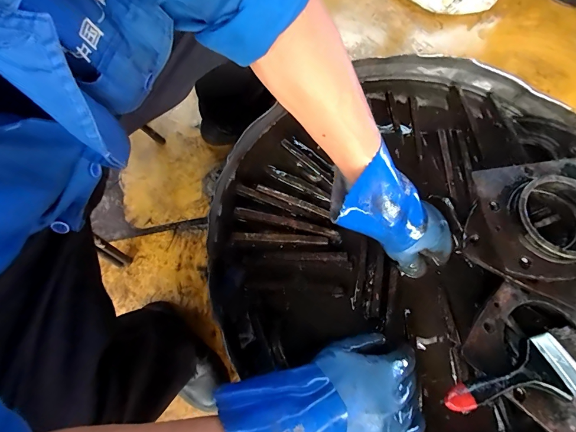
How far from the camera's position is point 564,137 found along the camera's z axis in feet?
1.683

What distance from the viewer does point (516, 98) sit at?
1.771ft

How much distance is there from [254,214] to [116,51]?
250 millimetres

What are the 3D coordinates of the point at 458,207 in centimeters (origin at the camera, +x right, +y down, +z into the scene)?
(25.5, -1.3, 50.6)

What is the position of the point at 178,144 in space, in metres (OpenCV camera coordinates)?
(-0.306, -0.199, 0.949)

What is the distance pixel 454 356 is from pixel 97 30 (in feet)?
1.679

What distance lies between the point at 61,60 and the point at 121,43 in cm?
10.0

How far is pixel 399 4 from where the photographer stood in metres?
1.121

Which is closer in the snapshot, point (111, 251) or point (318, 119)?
point (318, 119)

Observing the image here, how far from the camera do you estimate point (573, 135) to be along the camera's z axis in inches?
19.86

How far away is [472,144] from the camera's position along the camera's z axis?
0.530m

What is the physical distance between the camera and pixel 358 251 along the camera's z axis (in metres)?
0.474

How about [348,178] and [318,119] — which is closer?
[318,119]

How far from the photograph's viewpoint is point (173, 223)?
88.1cm

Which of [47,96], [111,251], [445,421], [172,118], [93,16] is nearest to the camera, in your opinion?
[47,96]

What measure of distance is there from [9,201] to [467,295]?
0.550m

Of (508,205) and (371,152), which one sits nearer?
(371,152)

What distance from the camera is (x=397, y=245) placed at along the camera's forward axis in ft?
1.380

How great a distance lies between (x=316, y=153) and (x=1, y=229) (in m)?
0.392

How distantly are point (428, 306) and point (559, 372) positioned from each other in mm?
150

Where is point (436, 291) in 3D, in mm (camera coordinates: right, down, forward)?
(205, 105, 467)

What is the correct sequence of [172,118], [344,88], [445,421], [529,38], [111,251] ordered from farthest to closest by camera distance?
[529,38], [172,118], [111,251], [445,421], [344,88]

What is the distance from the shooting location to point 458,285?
487 millimetres
